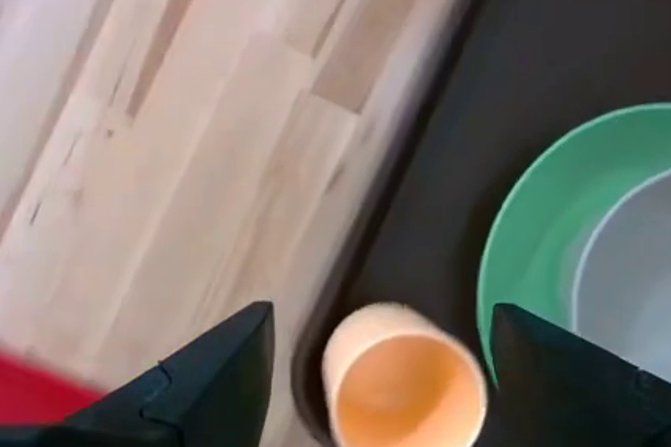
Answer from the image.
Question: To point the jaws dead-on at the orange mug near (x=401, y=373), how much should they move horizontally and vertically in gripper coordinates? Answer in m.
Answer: right 0.030 m, down 0.158 m

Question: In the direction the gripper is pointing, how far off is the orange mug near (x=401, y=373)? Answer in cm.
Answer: 21.5 cm

